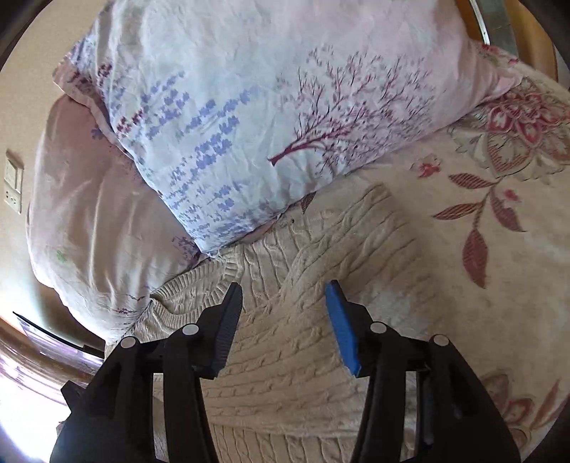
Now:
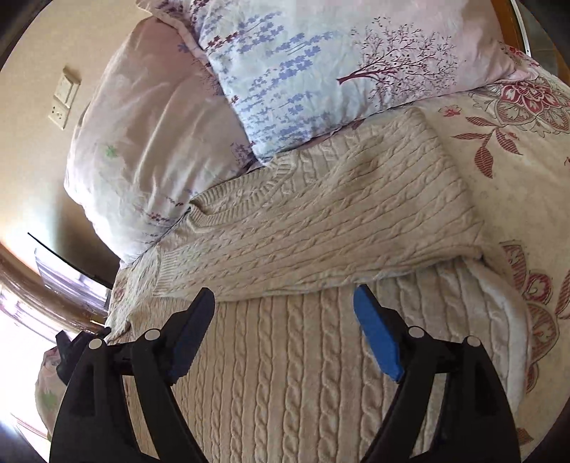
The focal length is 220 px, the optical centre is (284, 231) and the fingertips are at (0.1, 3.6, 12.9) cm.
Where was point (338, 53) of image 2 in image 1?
[264, 121]
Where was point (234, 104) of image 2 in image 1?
[162, 198]
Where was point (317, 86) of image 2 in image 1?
[244, 172]
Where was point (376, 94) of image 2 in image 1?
[325, 167]
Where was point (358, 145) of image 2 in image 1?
[308, 247]
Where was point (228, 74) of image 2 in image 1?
[145, 165]
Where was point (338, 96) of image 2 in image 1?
[274, 180]
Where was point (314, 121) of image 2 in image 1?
[251, 214]
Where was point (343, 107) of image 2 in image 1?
[284, 191]
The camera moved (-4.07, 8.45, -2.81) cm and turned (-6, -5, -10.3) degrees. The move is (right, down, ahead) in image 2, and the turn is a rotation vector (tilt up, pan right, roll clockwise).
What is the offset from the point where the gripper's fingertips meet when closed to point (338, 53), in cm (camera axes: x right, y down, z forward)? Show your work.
In image 1: (264, 121)
Lens distortion: too large to triangulate
Depth ≈ 16.0 cm
Right of the camera ≈ 5.3 cm
Down from the camera ≈ -17.6 cm
Offset = (right, down, depth) − fingertips = (5.3, -17.6, 16.0) − (0.1, 3.6, 12.9) = (5.2, -21.2, 3.1) cm
Between the fingers? no
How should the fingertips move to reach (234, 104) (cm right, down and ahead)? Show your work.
In image 1: (162, 198)
Lens distortion: too large to triangulate
Depth ≈ 25.0 cm
Right of the camera ≈ -6.6 cm
Down from the camera ≈ -16.7 cm
Offset = (right, down, depth) − fingertips = (-6.6, -16.7, 25.0) − (0.1, 3.6, 12.9) = (-6.7, -20.3, 12.1) cm
Between the fingers? no
